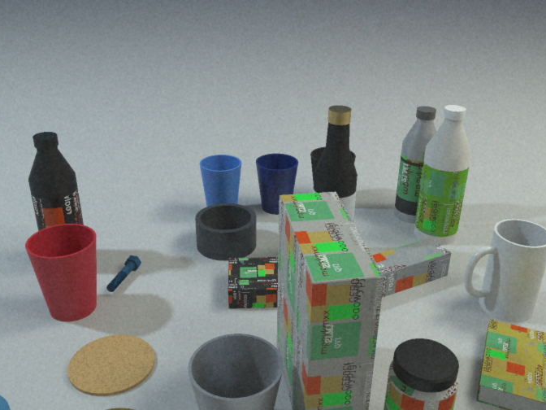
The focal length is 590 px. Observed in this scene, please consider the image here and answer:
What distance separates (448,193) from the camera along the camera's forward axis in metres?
0.876

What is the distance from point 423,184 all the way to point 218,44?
1.391 m

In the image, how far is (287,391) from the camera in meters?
0.646

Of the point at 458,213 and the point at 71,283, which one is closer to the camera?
the point at 71,283

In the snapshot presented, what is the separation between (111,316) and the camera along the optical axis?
75.8 centimetres

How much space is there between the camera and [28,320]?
75.1 cm

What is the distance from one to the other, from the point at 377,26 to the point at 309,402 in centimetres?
215.8

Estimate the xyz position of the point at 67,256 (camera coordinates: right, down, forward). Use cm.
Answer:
(-23.7, 6.0, 69.5)

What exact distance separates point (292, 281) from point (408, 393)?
0.479ft

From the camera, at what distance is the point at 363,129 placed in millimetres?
1368

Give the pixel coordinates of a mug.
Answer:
(512, 269)

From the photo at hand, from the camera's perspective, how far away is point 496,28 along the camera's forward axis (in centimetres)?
245.3

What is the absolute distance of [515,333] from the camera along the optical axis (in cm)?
69.6

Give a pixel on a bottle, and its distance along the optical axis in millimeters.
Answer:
(444, 180), 868 millimeters

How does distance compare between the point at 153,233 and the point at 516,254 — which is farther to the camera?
the point at 153,233

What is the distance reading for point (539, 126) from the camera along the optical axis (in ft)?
4.609

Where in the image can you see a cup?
(275, 179)

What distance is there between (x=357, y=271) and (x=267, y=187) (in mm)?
496

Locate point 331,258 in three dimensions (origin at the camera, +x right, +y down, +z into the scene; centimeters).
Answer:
(5.0, 4.6, 50.9)
